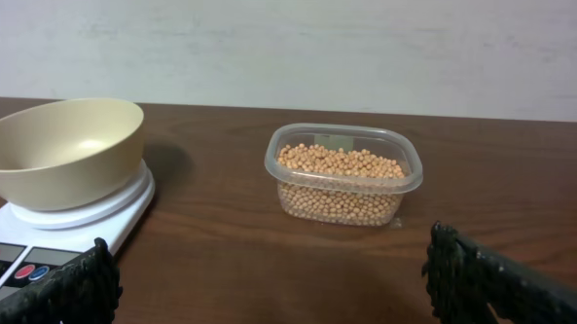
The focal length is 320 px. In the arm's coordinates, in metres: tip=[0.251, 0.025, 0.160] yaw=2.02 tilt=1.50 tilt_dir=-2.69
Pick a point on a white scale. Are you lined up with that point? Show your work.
White scale: pixel (24, 241)
Spot straight below the gripper: below the picture
Error right in the picture ≈ -0.230 m
Error up in the picture ≈ 0.156 m
Picture right, in the arm's axes = (cos(yaw), sin(yaw)) = (cos(2.02), sin(2.02)) = (-0.434, 0.901)
Picture up, in the arm's axes = (-sin(yaw), cos(yaw)) = (-0.901, -0.434)
Move = error right × picture right + error up × picture up = -0.230 × (-0.434, 0.901) + 0.156 × (-0.901, -0.434) = (-0.041, -0.275) m
Goal = tip + move = (0.251, 0.025) + (-0.041, -0.275) = (0.210, -0.250) m
Length of the move = √((-0.041)² + (-0.275)²) = 0.278 m
Lined up (within 0.02 m)? 0.278 ≥ 0.02, so no
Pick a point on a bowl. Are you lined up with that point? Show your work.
Bowl: pixel (54, 155)
Spot straight below the gripper: below the picture
Error right in the picture ≈ -0.259 m
Error up in the picture ≈ 0.271 m
Picture right, in the arm's axes = (cos(yaw), sin(yaw)) = (cos(2.02), sin(2.02)) = (-0.434, 0.901)
Picture up, in the arm's axes = (-sin(yaw), cos(yaw)) = (-0.901, -0.434)
Move = error right × picture right + error up × picture up = -0.259 × (-0.434, 0.901) + 0.271 × (-0.901, -0.434) = (-0.132, -0.351) m
Goal = tip + move = (0.251, 0.025) + (-0.132, -0.351) = (0.119, -0.326) m
Length of the move = √((-0.132)² + (-0.351)²) = 0.375 m
Lined up (within 0.02 m)? 0.375 ≥ 0.02, so no
